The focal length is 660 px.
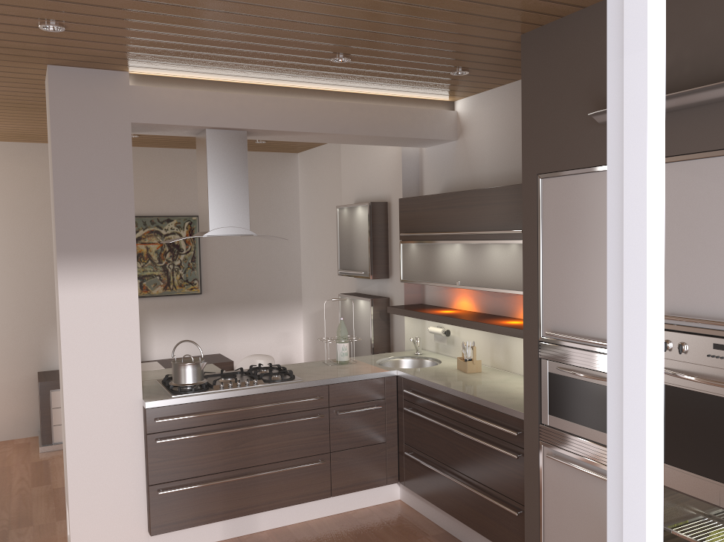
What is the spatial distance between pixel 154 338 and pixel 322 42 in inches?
168

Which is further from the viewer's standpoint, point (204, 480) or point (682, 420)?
point (204, 480)

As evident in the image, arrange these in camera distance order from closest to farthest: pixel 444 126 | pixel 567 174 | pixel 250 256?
pixel 567 174
pixel 444 126
pixel 250 256

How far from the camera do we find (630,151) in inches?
20.8

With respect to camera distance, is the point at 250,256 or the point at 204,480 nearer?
the point at 204,480

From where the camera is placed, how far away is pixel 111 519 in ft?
11.8

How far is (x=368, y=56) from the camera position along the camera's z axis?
11.1ft

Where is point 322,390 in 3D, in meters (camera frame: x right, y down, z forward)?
(-0.25, 0.74, 4.07)

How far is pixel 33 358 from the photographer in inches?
238

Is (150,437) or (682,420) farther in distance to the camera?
(150,437)

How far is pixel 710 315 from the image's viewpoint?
7.51 ft

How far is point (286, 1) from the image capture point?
255 cm

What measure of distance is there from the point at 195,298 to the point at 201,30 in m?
4.15

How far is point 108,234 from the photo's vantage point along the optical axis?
3540 mm

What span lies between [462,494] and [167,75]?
2866 mm

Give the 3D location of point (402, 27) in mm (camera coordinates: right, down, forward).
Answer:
(179, -1075, 2918)

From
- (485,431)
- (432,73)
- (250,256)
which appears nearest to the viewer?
(485,431)

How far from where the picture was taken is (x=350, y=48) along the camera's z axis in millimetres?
3220

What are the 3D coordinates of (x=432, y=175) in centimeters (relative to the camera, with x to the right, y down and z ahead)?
(52, -70, 484)

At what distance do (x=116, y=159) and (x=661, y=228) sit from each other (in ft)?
11.3

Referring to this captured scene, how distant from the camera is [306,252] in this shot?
23.2 ft

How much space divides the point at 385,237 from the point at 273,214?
2237 millimetres

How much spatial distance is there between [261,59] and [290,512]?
2.68 meters
